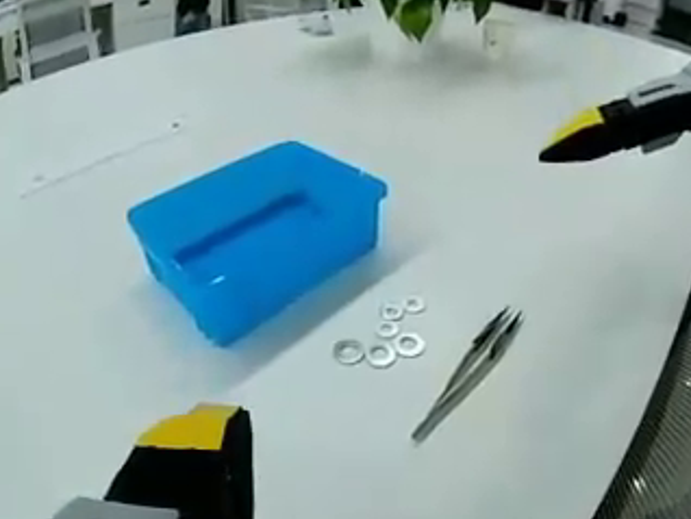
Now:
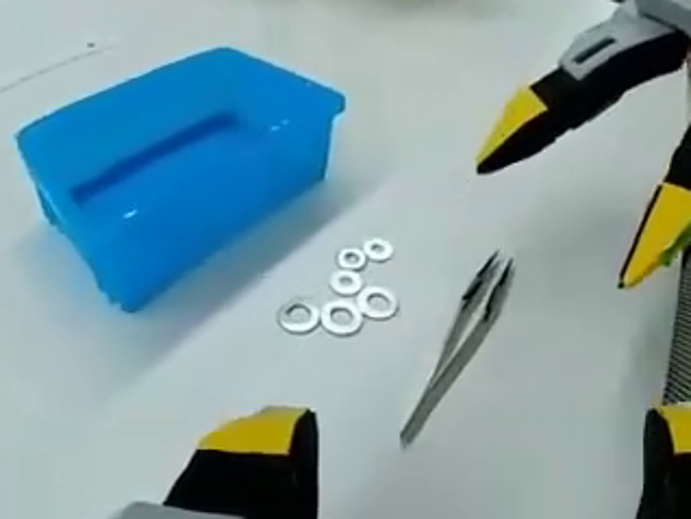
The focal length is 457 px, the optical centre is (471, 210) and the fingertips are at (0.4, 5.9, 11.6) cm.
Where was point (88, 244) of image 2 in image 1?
[189, 296]
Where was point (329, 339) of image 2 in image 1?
[369, 370]
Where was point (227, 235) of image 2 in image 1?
[297, 292]
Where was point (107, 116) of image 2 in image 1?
[200, 198]
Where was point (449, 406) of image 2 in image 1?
[454, 423]
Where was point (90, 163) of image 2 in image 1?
[188, 235]
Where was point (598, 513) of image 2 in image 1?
[561, 515]
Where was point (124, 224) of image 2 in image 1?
[218, 282]
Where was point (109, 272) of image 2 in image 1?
[206, 317]
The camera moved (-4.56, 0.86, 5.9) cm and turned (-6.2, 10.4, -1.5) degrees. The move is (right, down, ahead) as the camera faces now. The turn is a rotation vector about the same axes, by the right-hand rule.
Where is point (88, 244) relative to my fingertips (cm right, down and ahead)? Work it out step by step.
Same point in image 1: (189, 296)
Lens distortion: too large to triangulate
Estimated depth ≈ 12.9 cm
Right of the camera ≈ -14.7 cm
Down from the camera ≈ 1.3 cm
Offset = (right, down, depth) - fingertips = (-14.7, 1.3, 12.9) - (0.4, 5.9, 11.6) = (-15.1, -4.6, 1.3) cm
Between the fingers? no
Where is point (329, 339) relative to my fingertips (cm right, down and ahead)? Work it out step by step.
Same point in image 1: (369, 370)
Lens distortion: small
With the camera's turn undone = (369, 370) rotated by (6.2, -10.4, 1.5) degrees = (278, 320)
Parallax in x = 278 - 329 = -51 px
Pixels from centre = 278 - 471 = -193 px
Depth = (focal length · move right - pixels from centre · move ahead) / parallax = (457 · (-4.56) - (-193) · 5.9) / (-51) = (-2083.92 - (-1138.7)) / (-51) = -945.22 / (-51) = 18.5 cm
Right of the camera ≈ -6.1 cm
Down from the camera ≈ 5.6 cm
Offset = (right, down, depth) - fingertips = (-6.1, 5.6, 18.5) - (0.4, 5.9, 11.6) = (-6.5, -0.3, 6.9) cm
Between the fingers? no
